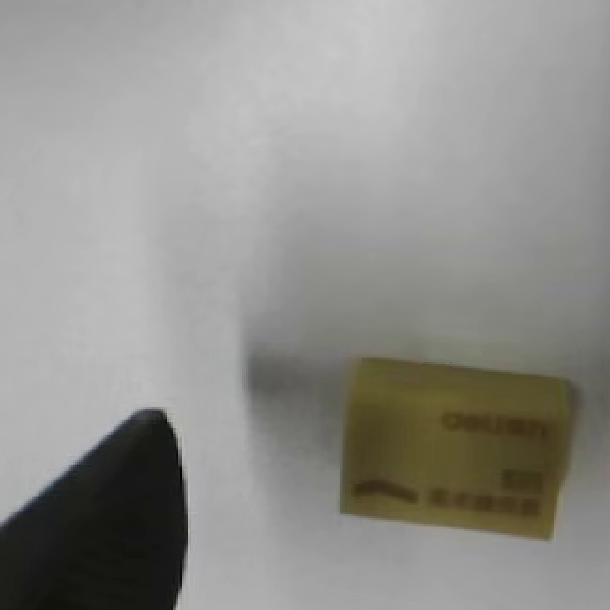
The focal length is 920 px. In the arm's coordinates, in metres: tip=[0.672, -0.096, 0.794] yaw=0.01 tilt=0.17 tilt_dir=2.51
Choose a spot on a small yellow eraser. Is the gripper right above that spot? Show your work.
Small yellow eraser: pixel (453, 445)
Spot straight below the gripper: (425, 444)
Gap right in the picture ~ 0.004 m
Gap up in the picture ~ 0.000 m
Picture right, in the arm's axes = (cos(yaw), sin(yaw)) = (cos(0.01), sin(0.01)) = (1.000, 0.010)
Picture up, in the arm's axes = (-sin(yaw), cos(yaw)) = (-0.010, 1.000)
Move = gap right * picture right + gap up * picture up = 0.004 * (1.000, 0.010) + 0.000 * (-0.010, 1.000) = (0.004, 0.000) m
Goal = tip + move = (0.672, -0.096) + (0.004, 0.000) = (0.676, -0.096) m
Length of the move = sqrt(0.004**2 + 0.000**2) = 0.004 m
Lined up (within 0.02 m)? 0.004 < 0.02, so yes
